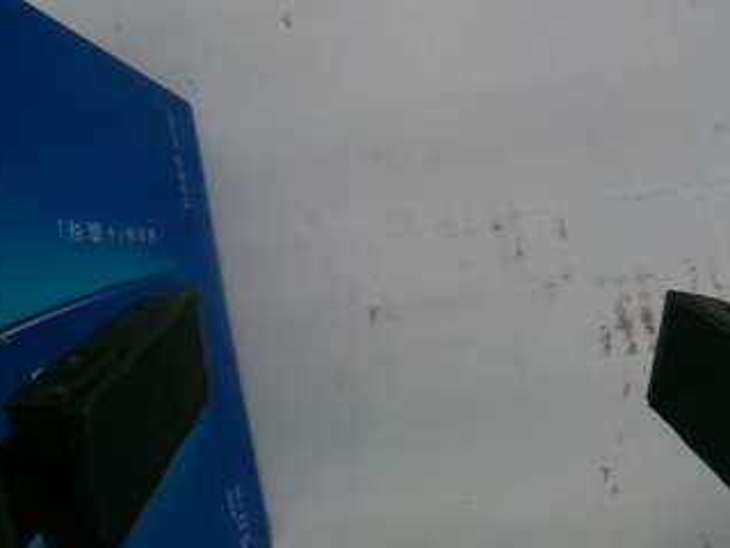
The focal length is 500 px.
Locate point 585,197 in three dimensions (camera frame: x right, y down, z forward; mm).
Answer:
(108, -38, 240)

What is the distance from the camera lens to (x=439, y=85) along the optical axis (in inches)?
9.70

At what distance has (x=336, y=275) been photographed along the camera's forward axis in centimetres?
26.1

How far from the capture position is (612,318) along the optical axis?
24.3cm

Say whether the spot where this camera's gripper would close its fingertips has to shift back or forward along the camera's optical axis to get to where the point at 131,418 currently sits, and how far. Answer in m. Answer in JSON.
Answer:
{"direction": "back", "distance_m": 0.043}

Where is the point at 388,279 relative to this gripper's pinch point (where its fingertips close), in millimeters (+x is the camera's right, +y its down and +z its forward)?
(0, -5, 144)

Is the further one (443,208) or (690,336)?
(443,208)

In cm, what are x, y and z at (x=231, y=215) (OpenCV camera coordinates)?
(-7.1, -3.1, 26.6)

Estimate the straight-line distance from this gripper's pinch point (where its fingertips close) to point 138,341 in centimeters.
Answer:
6.0

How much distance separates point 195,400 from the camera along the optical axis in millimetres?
92

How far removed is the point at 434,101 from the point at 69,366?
21.8 centimetres

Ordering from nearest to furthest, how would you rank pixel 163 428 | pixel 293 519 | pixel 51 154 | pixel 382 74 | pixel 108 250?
1. pixel 163 428
2. pixel 51 154
3. pixel 108 250
4. pixel 382 74
5. pixel 293 519

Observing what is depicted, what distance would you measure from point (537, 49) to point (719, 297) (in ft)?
0.493

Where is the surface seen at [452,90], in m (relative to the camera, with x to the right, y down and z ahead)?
(0.044, -0.092, 0.246)

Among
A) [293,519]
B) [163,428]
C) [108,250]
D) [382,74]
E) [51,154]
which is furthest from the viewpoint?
[293,519]

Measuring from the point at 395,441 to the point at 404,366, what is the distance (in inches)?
1.63

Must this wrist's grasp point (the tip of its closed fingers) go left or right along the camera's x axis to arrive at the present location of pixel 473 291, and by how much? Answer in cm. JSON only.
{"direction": "right", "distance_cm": 4.3}

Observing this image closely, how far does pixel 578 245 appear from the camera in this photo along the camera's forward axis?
0.242 metres

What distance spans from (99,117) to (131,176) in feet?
0.080

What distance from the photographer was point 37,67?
0.513 ft

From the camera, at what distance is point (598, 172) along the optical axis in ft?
0.782

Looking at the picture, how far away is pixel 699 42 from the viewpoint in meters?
0.228

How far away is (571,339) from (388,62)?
0.167 meters

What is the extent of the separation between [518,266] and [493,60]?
102 mm

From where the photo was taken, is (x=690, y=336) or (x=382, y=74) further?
(x=382, y=74)

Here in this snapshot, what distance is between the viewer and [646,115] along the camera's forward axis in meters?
0.234

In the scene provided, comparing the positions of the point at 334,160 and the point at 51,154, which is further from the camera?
the point at 334,160
